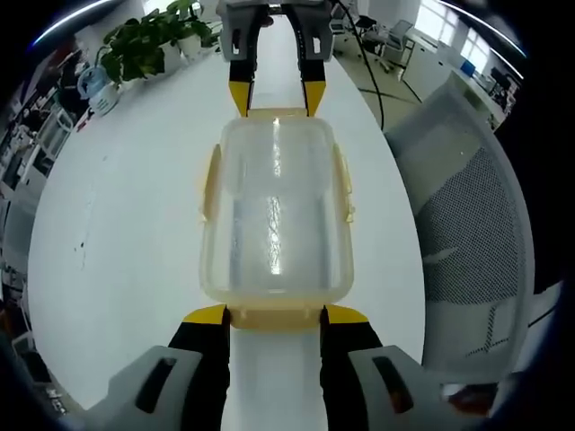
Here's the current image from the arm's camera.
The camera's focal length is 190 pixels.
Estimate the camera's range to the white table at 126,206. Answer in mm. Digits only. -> 238
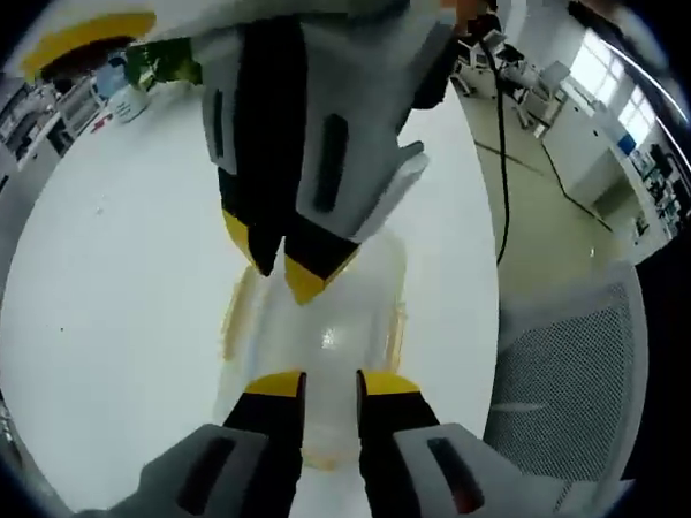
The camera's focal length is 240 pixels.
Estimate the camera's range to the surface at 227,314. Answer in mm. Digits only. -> 213
